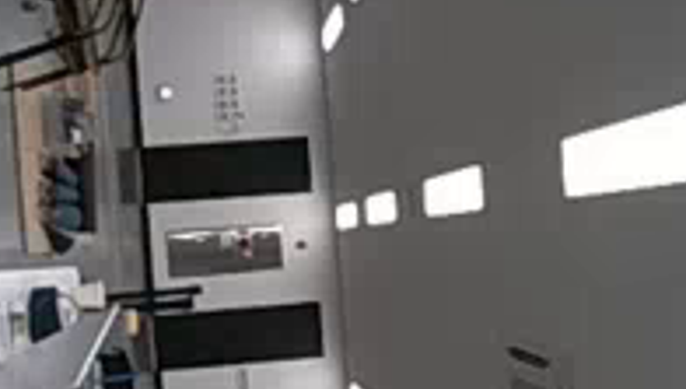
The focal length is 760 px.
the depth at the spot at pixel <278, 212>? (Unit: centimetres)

799 centimetres

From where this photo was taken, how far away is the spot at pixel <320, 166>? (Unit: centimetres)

814 centimetres

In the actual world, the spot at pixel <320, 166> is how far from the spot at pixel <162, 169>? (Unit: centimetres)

165 centimetres

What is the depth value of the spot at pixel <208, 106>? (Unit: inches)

316 inches

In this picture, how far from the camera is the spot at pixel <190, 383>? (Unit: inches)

295 inches

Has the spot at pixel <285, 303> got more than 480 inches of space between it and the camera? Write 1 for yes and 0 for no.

0

